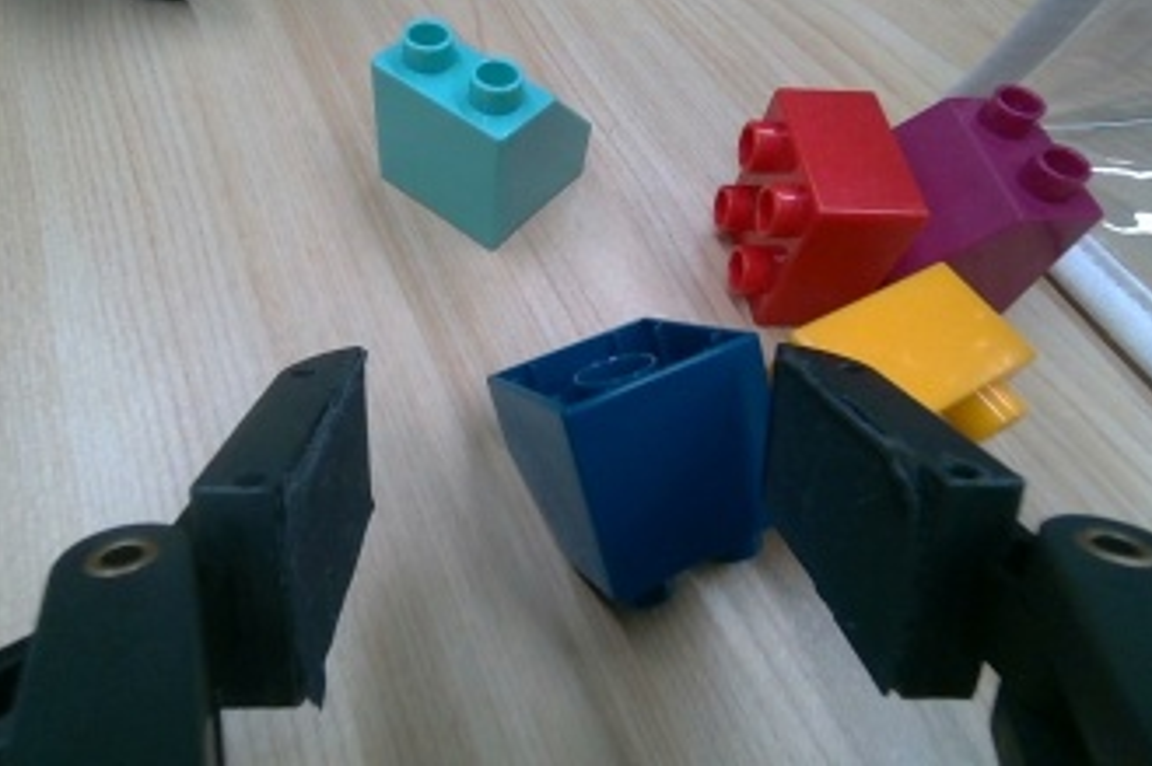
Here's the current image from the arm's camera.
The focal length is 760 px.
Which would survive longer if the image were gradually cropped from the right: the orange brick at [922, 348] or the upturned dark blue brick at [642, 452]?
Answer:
the upturned dark blue brick
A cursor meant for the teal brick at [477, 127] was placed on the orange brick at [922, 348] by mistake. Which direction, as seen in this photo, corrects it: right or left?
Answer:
left
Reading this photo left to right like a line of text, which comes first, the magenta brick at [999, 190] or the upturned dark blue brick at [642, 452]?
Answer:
the upturned dark blue brick
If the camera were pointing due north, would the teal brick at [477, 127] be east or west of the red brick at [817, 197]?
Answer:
west
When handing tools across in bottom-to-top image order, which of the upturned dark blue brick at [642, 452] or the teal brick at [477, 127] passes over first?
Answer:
the upturned dark blue brick
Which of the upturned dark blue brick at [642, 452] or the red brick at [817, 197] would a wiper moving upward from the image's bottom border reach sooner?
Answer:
the upturned dark blue brick
